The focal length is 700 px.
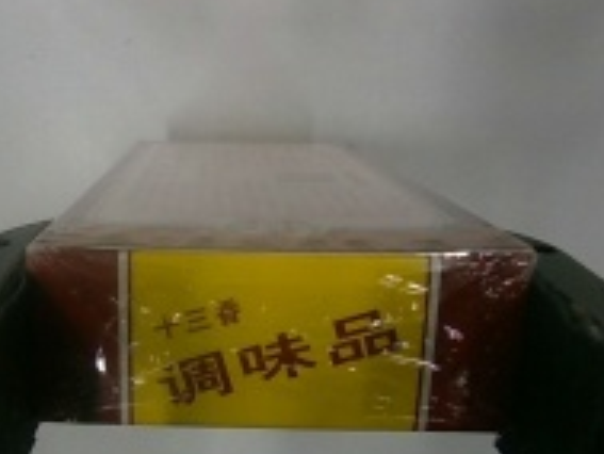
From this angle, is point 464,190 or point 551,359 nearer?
point 551,359

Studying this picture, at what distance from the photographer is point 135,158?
0.191m

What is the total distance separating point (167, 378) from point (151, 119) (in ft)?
0.488

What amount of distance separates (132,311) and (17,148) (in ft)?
0.522

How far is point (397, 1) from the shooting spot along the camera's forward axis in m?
0.208

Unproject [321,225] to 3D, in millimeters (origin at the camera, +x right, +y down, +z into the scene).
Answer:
(2, 0, 86)

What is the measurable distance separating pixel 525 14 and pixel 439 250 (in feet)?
0.524

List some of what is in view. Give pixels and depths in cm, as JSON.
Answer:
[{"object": "seasoning box", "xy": [279, 292], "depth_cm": 7.2}]

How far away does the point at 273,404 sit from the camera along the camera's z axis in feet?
0.248

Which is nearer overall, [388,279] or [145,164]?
[388,279]

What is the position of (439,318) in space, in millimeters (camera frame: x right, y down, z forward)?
(14, 10, 76)

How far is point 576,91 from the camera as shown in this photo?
0.719 ft

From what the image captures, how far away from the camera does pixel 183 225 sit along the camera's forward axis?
0.082 m

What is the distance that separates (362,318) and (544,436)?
0.94 inches

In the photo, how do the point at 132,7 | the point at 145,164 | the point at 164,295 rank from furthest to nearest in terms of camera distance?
the point at 132,7 → the point at 145,164 → the point at 164,295

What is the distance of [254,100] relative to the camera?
211 millimetres

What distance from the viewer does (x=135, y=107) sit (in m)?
0.209

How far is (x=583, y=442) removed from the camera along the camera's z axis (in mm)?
73
